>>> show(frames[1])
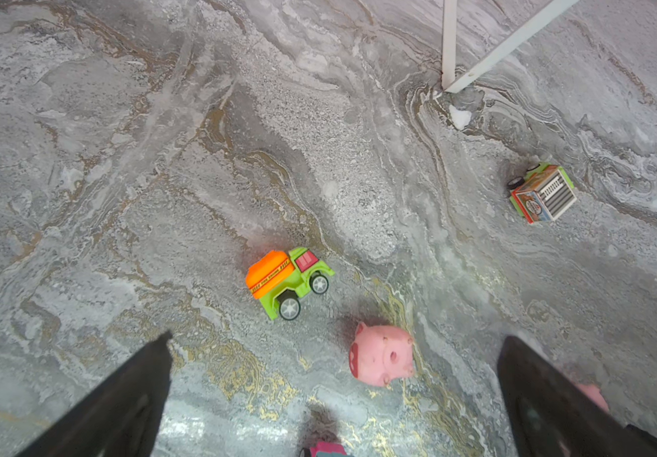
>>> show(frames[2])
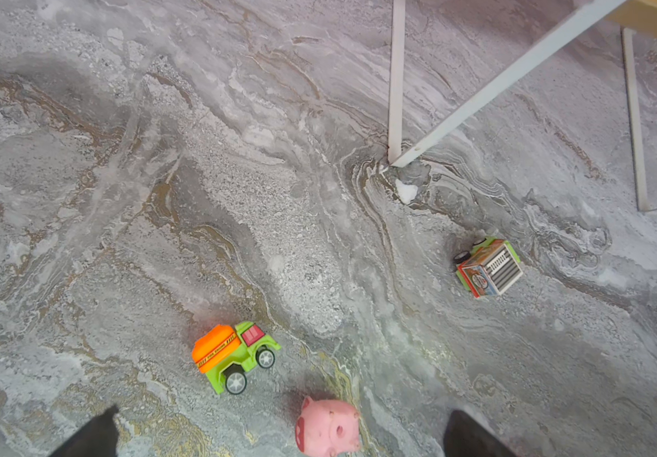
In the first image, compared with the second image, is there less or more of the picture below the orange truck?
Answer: more
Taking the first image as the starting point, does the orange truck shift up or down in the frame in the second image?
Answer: down
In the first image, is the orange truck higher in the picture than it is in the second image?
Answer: yes
